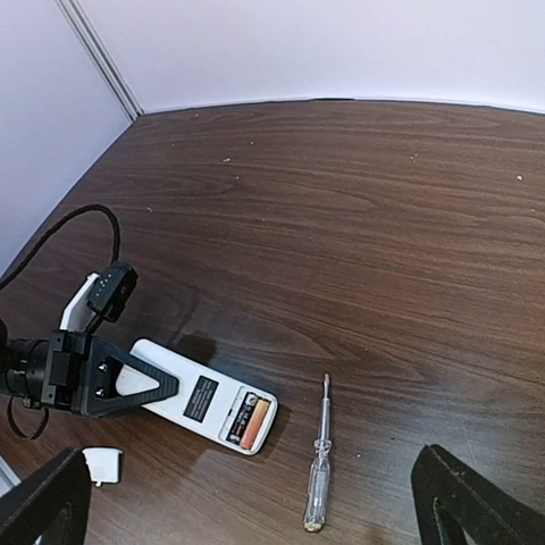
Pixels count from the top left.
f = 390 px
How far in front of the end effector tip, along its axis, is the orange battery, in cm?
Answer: 16.9
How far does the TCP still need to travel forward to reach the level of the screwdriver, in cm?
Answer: 8.7
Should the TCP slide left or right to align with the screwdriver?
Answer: right
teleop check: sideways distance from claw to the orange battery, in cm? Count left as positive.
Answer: -1.0
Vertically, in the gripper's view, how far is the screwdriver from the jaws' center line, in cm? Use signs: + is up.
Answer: -17.7
